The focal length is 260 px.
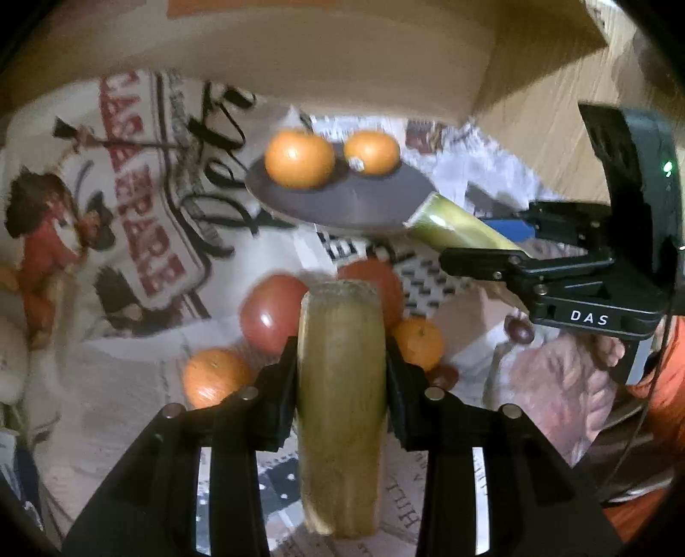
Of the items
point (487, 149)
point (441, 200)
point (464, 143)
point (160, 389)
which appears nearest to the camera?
point (160, 389)

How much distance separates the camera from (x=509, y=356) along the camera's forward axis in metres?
0.163

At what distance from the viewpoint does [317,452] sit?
77mm

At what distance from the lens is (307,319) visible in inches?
3.90

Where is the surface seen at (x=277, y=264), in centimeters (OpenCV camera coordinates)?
(-4.9, -0.9, 19.3)

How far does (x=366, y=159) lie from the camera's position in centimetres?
25.5

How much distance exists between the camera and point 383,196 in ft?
0.849

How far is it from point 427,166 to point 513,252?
0.267 metres

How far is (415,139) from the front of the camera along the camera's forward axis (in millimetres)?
400

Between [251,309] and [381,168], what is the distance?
212 millimetres

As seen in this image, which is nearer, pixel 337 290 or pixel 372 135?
pixel 337 290

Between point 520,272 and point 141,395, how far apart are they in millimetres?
218

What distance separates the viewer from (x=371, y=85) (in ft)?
1.039

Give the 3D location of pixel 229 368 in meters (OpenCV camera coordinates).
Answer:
(-0.053, 0.043, 0.110)

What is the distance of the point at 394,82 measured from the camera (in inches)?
12.73

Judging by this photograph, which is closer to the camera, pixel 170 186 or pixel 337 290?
pixel 337 290

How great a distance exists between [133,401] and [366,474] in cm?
13.3
